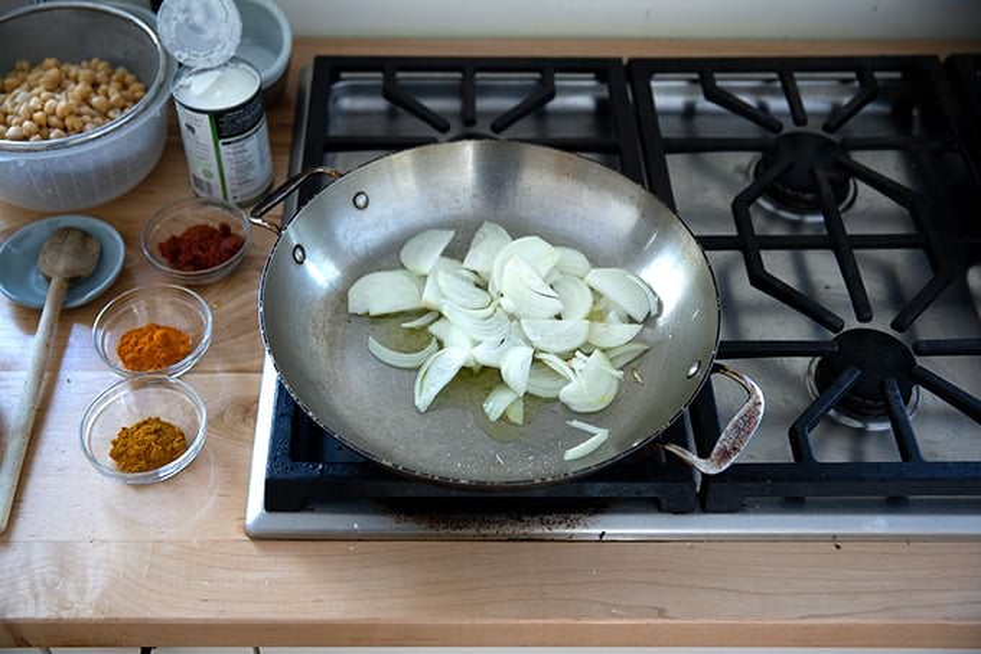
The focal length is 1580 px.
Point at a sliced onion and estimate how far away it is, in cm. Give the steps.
Location: (385, 293)
Endpoints: (348, 299), (421, 288)
Apparent size = sqrt((421 - 348)^2 + (299 - 288)^2) = 74 px
Real size: about 5.5 cm
Distance from the camera = focal length * real size / apparent size = 1580 * 5.5 / 74 = 117.4 cm
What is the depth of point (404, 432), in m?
1.097
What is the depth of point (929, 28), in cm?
144.1
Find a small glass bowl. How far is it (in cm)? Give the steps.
Location: (139, 409)
Endpoints: (80, 438), (204, 406)
Apparent size = sqrt((204 - 80)^2 + (438 - 406)^2) = 128 px
Real size: about 9.2 cm
Distance from the camera = focal length * real size / apparent size = 1580 * 9.2 / 128 = 113.6 cm
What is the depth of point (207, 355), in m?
1.162
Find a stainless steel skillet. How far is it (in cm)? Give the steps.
Location: (463, 205)
Endpoints: (264, 279), (753, 383)
Apparent size = sqrt((753 - 264)^2 + (383 - 279)^2) = 500 px
Real size: about 36.7 cm
Distance from the camera = focal length * real size / apparent size = 1580 * 36.7 / 500 = 116.0 cm
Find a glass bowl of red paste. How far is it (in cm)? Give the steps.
Location: (196, 240)
Endpoints: (142, 246), (250, 233)
Apparent size = sqrt((250 - 142)^2 + (246 - 233)^2) = 109 px
Real size: about 8.4 cm
Distance from the camera = focal length * real size / apparent size = 1580 * 8.4 / 109 = 121.8 cm
